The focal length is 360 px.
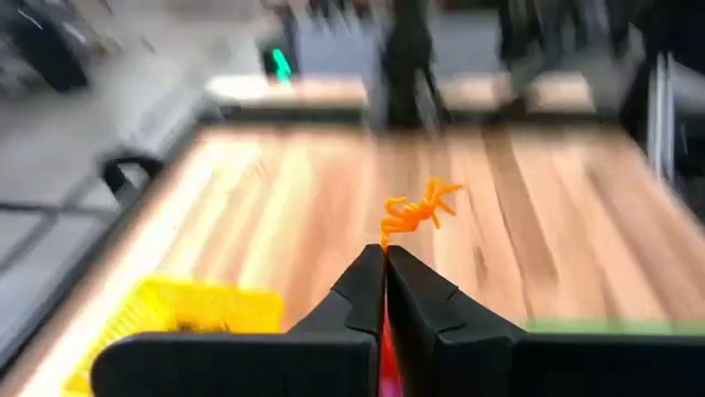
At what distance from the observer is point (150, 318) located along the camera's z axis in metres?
0.35

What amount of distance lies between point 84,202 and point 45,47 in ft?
5.49

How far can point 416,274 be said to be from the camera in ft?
0.27

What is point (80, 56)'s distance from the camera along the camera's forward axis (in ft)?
9.64

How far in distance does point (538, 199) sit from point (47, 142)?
2.99 metres

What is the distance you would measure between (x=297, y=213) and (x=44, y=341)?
300 mm

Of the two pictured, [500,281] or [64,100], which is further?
[64,100]

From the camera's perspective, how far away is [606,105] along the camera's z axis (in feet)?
1.92

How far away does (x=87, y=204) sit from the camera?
1.86 m

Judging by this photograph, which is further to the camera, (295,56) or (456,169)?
(295,56)

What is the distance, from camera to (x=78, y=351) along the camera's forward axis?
35.4 cm

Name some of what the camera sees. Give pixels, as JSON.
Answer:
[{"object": "orange trinket", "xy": [419, 210]}]

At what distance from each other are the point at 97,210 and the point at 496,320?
2225 millimetres

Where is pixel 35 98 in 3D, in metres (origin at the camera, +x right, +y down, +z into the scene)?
(-2.602, -0.836, 2.876)

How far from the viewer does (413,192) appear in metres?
0.50

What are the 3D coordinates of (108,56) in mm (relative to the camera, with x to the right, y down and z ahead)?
(-2434, -1427, 3483)

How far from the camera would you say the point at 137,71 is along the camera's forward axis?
124.86 inches

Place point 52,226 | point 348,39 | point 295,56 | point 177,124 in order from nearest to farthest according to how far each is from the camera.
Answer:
point 348,39
point 295,56
point 52,226
point 177,124
